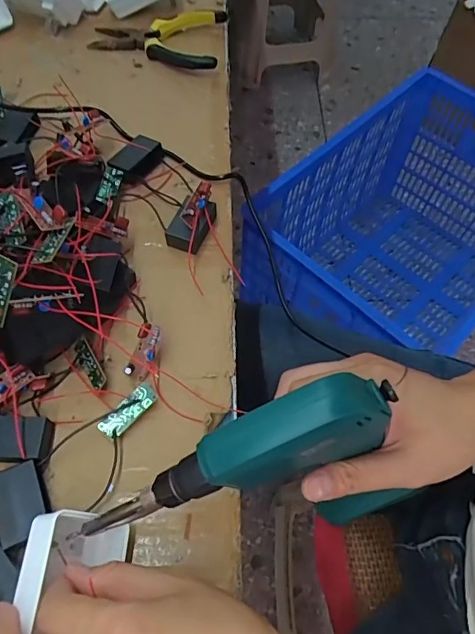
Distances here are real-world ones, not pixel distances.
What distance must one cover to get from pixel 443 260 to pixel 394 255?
0.14m

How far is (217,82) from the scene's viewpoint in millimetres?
521

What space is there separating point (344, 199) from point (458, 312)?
0.44 metres

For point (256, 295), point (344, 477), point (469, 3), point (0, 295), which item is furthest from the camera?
point (469, 3)

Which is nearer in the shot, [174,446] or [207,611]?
[207,611]

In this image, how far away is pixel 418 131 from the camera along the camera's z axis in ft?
4.07

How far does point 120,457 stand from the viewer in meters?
0.32

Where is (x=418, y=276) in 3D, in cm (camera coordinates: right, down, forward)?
(50.8, -11.3, 131.2)

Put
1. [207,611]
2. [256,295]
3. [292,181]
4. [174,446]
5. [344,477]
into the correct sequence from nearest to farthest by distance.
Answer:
[207,611] < [344,477] < [174,446] < [292,181] < [256,295]

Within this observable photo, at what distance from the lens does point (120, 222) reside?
1.286 feet

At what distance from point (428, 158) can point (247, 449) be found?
1303mm

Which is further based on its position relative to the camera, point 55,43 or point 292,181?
point 292,181

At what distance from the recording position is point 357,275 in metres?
1.31

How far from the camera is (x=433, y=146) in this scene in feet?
4.16

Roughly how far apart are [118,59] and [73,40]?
0.07m

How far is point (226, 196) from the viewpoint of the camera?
439mm

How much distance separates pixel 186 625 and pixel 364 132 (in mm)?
1098

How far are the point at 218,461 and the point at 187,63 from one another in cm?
46.5

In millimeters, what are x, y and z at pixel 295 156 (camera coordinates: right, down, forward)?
(187, -516, 1500)

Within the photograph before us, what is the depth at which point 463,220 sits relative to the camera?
1.31 m

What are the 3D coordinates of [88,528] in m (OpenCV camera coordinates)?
(-0.085, 0.121, 0.262)

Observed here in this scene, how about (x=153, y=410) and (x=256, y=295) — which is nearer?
(x=153, y=410)

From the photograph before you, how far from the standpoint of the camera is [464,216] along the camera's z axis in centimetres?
130.2
